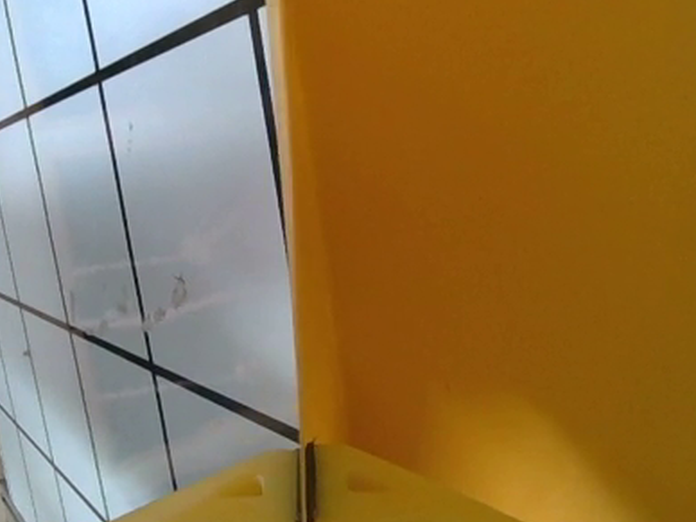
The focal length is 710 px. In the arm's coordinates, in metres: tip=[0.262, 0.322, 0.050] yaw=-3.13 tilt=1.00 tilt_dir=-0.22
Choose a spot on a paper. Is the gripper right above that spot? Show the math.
Paper: at (580, 239)
Spot straight below the gripper: (488, 409)
Error right in the picture ≈ 0.014 m
Error up in the picture ≈ 0.031 m
Picture right, in the arm's axes = (cos(yaw), sin(yaw)) = (cos(-3.13), sin(-3.13)) = (-1.000, -0.012)
Picture up, in the arm's axes = (-sin(yaw), cos(yaw)) = (0.012, -1.000)
Move = error right × picture right + error up × picture up = 0.014 × (-1.000, -0.012) + 0.031 × (0.012, -1.000) = (-0.014, -0.031) m
Goal = tip + move = (0.262, 0.322) + (-0.014, -0.031) = (0.248, 0.291) m
Distance to move = √((-0.014)² + (-0.031)²) = 0.034 m
Lined up (within 0.02 m)? 0.034 ≥ 0.02, so no
